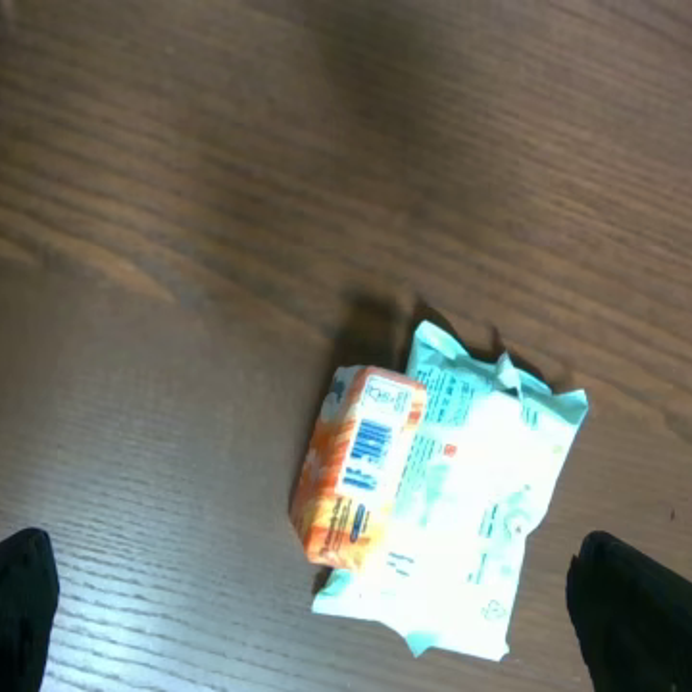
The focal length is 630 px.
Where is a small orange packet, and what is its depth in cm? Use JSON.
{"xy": [373, 406], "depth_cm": 23.1}
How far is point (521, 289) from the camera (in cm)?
29.7
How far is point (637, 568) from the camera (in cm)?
7.9
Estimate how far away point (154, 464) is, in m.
0.27
